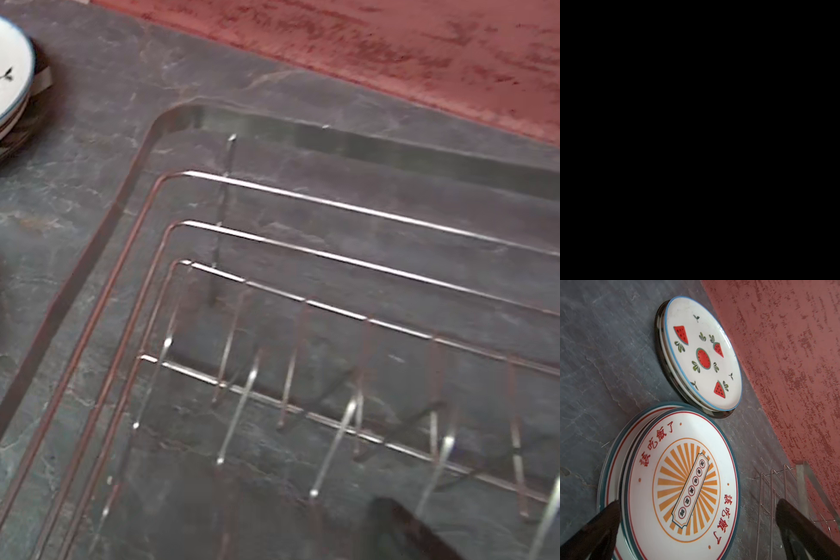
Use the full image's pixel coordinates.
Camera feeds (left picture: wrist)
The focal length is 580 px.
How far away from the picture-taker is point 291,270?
1.225ft

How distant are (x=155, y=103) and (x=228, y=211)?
12.3 cm

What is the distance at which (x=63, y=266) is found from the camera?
0.34 metres

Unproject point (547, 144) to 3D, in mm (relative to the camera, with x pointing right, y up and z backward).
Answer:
(168, 90, -479)

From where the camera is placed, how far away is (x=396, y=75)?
1.695 ft

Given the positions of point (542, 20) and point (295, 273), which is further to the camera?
point (542, 20)

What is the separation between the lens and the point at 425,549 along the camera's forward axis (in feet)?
0.32

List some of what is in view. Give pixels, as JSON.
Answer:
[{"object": "wire dish rack", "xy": [152, 158]}]

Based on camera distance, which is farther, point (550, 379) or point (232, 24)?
point (232, 24)

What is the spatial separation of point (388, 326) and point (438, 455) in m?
0.07

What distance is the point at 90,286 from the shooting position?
0.34 meters

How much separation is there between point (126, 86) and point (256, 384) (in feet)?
0.88

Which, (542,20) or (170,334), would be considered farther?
(542,20)

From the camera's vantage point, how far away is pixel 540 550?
305 millimetres

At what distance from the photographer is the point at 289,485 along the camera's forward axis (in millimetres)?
296

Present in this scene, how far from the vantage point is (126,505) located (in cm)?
27.2

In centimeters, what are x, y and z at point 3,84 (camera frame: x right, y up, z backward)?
(-20.2, 13.8, -39.3)
